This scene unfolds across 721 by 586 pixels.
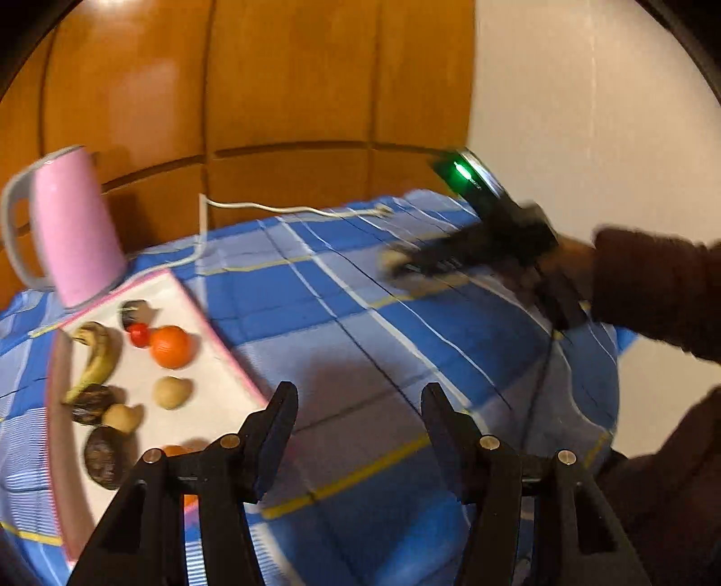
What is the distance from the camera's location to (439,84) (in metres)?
0.567

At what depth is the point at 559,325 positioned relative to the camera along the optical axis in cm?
24.1

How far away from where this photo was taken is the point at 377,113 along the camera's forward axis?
0.552 m

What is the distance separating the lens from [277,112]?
0.444 m

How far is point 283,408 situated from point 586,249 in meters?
0.285

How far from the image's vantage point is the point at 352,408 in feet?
0.642

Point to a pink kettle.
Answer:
(75,230)

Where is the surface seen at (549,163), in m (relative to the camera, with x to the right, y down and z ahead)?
(0.537, -0.422, 0.554)

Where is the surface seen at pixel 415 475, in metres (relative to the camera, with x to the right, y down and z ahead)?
(0.037, 0.104, 0.155)

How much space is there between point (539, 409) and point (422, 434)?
0.445ft

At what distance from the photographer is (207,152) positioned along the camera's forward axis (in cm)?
41.9

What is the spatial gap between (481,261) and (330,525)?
232 mm

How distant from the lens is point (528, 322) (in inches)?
11.66

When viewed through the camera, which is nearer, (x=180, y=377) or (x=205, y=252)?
(x=180, y=377)

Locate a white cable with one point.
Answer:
[271, 208]

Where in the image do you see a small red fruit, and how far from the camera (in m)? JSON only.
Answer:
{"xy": [140, 335], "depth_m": 0.211}

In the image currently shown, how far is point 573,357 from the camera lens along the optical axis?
0.267 m

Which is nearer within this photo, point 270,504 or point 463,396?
point 270,504

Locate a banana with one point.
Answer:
(97, 356)

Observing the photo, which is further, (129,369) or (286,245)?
(286,245)

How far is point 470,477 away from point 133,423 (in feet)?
0.713

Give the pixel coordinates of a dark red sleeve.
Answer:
[654,293]
